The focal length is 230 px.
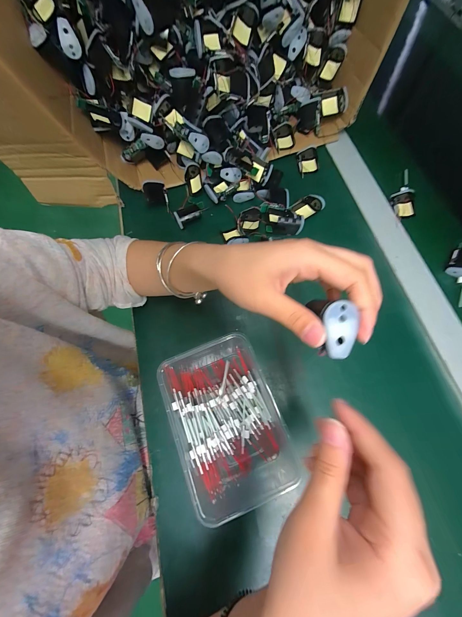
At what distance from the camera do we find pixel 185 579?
0.745 feet

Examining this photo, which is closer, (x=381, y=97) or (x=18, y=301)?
(x=18, y=301)

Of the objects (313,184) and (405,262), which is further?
(313,184)

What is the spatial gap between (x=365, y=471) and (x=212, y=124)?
1.502 ft

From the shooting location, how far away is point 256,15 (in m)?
0.35

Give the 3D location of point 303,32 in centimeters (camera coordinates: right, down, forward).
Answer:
(11.4, -41.8, 36.2)

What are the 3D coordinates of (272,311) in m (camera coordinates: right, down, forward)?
(0.029, 0.003, 0.155)

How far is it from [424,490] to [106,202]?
0.61 meters

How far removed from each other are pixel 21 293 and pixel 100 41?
35.4 centimetres

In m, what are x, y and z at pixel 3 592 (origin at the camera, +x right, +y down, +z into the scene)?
(-0.130, 0.164, 0.139)

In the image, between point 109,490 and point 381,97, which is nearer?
point 109,490

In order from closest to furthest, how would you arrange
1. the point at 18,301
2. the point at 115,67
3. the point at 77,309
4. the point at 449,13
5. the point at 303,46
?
the point at 18,301 < the point at 77,309 < the point at 115,67 < the point at 303,46 < the point at 449,13

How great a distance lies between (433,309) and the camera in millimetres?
311

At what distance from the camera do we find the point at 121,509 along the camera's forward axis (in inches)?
8.66

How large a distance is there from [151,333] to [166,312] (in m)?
0.04

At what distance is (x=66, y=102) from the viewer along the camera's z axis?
13.59 inches

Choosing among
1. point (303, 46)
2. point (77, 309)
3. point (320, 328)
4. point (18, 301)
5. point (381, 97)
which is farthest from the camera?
point (381, 97)

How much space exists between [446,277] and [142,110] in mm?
538

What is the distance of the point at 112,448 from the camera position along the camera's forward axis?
0.24 metres

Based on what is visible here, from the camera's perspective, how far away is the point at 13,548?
14.9cm

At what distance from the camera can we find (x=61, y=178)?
0.41m

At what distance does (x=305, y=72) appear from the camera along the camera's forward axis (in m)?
0.40

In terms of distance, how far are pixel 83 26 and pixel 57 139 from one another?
0.14 metres
